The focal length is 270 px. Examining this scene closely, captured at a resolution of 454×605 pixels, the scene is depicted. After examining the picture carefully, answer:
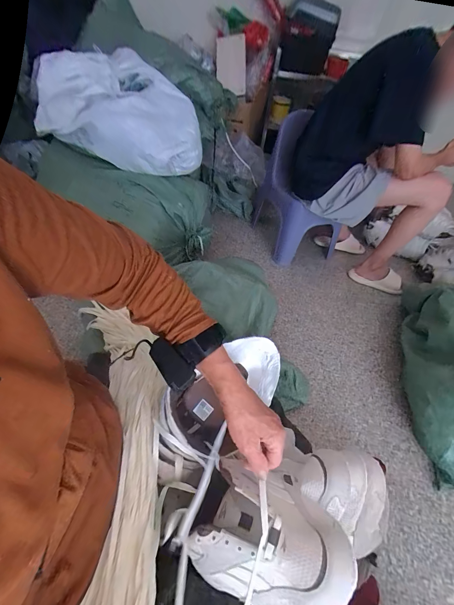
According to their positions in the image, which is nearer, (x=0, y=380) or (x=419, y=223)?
(x=0, y=380)

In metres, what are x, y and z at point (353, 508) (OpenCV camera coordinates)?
(0.174, 0.282, 0.373)

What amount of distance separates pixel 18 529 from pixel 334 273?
1384mm

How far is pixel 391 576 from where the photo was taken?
0.659m

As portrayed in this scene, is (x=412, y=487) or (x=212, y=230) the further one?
(x=212, y=230)

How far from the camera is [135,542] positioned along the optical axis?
33.8cm

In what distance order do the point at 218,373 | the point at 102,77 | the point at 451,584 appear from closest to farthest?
the point at 218,373, the point at 451,584, the point at 102,77

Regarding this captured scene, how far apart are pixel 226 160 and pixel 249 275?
1.035m

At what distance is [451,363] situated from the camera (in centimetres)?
85.5

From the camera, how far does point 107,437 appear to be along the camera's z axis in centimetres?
39.6

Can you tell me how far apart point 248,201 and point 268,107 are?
812mm

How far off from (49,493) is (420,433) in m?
1.009

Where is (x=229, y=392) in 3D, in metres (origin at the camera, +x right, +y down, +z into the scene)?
(0.004, 0.111, 0.336)

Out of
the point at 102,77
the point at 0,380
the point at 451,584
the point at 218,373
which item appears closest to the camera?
the point at 0,380

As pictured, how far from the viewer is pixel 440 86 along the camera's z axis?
3.166 feet

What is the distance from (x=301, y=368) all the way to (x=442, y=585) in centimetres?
61.4

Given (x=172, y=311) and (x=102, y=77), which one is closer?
(x=172, y=311)

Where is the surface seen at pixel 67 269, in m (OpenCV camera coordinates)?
(-0.163, -0.034, 0.280)

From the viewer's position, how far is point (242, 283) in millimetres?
929

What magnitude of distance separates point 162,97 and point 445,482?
1.643 metres

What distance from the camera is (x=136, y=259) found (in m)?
0.340

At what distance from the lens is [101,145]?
1071mm

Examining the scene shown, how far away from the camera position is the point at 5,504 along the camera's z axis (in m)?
0.228
